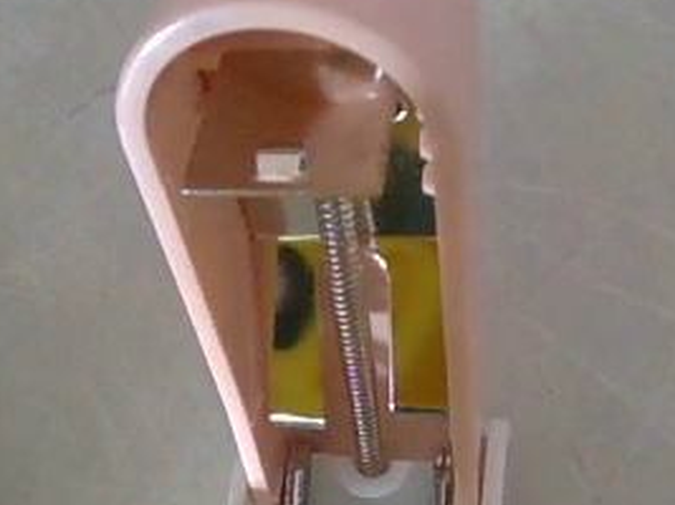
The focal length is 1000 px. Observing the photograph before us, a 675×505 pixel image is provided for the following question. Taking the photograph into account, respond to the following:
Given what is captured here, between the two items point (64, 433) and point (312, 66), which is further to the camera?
point (64, 433)

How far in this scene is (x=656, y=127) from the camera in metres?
0.12

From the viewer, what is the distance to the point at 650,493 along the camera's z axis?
4.46 inches

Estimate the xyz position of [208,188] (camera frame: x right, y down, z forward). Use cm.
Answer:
(-0.8, -0.4, 6.5)

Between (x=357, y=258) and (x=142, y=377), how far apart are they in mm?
61

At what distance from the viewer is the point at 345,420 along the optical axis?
0.296ft

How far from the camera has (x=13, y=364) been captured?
0.13 metres

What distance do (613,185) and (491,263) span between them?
0.02 m

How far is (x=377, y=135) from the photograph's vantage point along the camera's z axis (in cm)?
6.5

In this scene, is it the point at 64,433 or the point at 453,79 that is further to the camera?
the point at 64,433

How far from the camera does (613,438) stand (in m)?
0.12

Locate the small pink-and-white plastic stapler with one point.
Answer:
(340,64)

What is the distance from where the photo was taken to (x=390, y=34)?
5.9 centimetres

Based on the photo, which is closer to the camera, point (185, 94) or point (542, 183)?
point (185, 94)

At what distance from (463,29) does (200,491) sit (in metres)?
0.08

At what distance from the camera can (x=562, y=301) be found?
12.0 cm

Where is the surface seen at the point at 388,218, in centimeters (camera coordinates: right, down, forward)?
(0.4, -0.2, 7.2)
